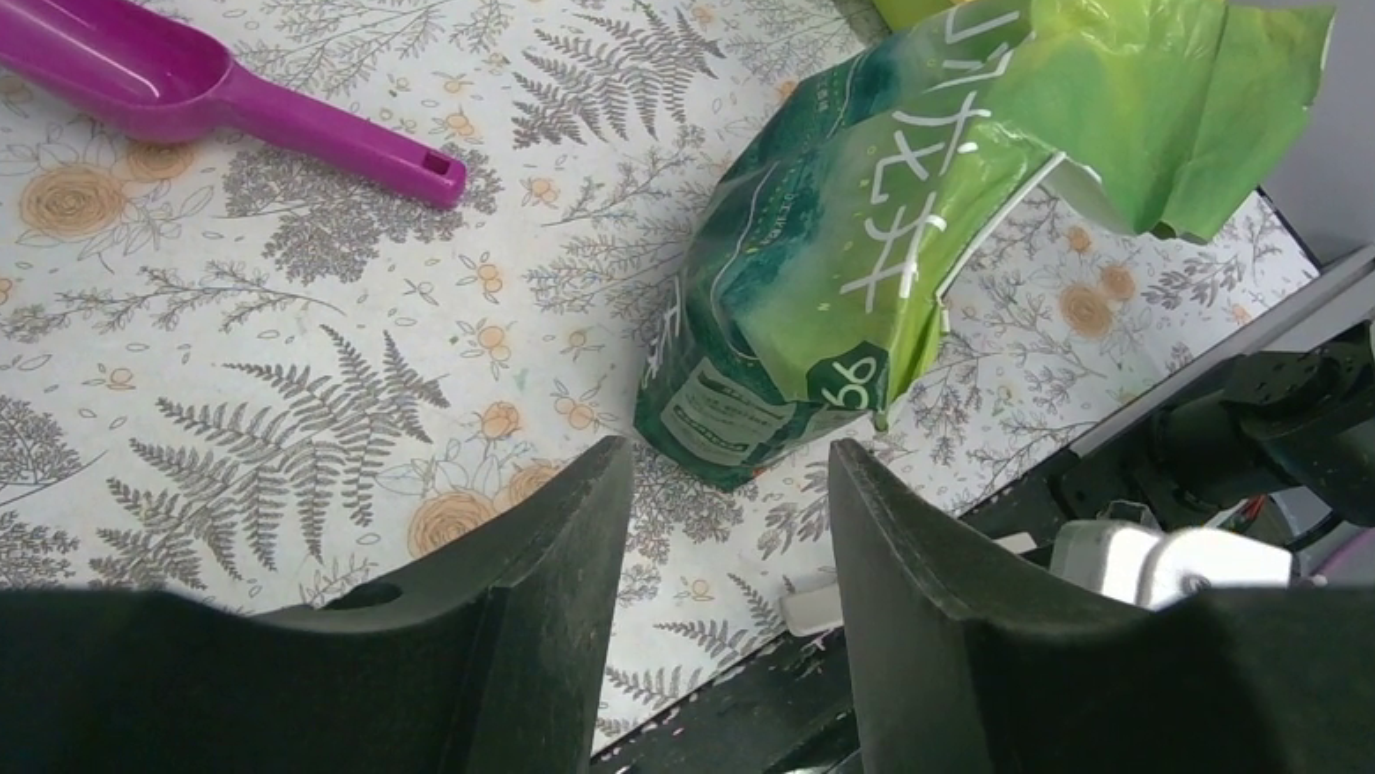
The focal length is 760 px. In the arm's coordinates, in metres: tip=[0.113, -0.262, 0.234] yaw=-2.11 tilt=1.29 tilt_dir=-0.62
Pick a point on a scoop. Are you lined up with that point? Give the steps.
Scoop: at (129, 64)
Going straight down, the gripper lands at: (601, 586)
Error right in the picture: about -0.235 m
Error up in the picture: about 0.217 m
Picture right, in the arm's axes = (cos(yaw), sin(yaw)) = (cos(-2.11), sin(-2.11)) = (-0.513, -0.858)
Picture up, in the arm's axes = (-sin(yaw), cos(yaw)) = (0.858, -0.513)
Move = error right * picture right + error up * picture up = -0.235 * (-0.513, -0.858) + 0.217 * (0.858, -0.513) = (0.307, 0.090) m
Goal = tip + move = (0.113, -0.262) + (0.307, 0.090) = (0.420, -0.172) m
Distance to move = sqrt(0.307^2 + 0.090^2) = 0.320 m
Lined up (within 0.02 m)? 0.320 >= 0.02, so no
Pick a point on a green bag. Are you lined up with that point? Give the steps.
Green bag: at (1099, 85)
Going straight down, the gripper lands at: (601, 586)
Error right in the picture: about 0.141 m
Error up in the picture: about 0.154 m
Picture right, in the arm's axes = (cos(yaw), sin(yaw)) = (cos(-2.11), sin(-2.11)) = (-0.513, -0.858)
Picture up, in the arm's axes = (-sin(yaw), cos(yaw)) = (0.858, -0.513)
Move = error right * picture right + error up * picture up = 0.141 * (-0.513, -0.858) + 0.154 * (0.858, -0.513) = (0.060, -0.200) m
Goal = tip + move = (0.113, -0.262) + (0.060, -0.200) = (0.173, -0.462) m
Distance to move = sqrt(0.060^2 + (-0.200)^2) = 0.209 m
Lined up (within 0.02 m)? 0.209 >= 0.02, so no
